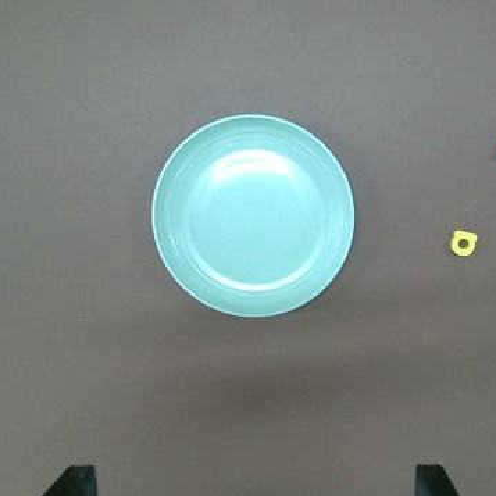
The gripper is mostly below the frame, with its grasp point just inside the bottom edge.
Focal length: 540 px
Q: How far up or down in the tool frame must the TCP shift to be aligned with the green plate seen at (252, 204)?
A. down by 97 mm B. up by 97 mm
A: B.
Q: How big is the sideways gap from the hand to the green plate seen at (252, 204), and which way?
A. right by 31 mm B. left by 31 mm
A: B.
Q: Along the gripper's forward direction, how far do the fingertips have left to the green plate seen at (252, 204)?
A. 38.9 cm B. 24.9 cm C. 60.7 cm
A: A.
